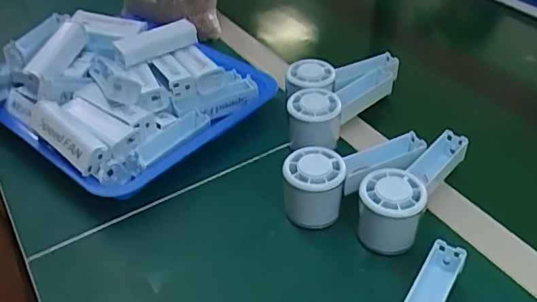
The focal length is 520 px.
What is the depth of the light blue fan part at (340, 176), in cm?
51.6
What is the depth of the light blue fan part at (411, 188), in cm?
49.9
